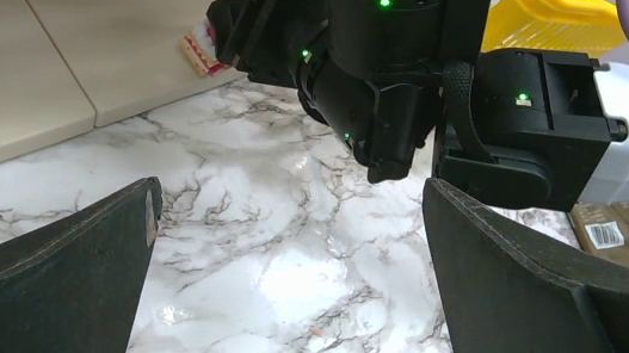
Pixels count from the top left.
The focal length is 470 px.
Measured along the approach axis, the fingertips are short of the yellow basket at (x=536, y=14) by 0.21 m.
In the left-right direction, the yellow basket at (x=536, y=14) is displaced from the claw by 0.18 m to the right.
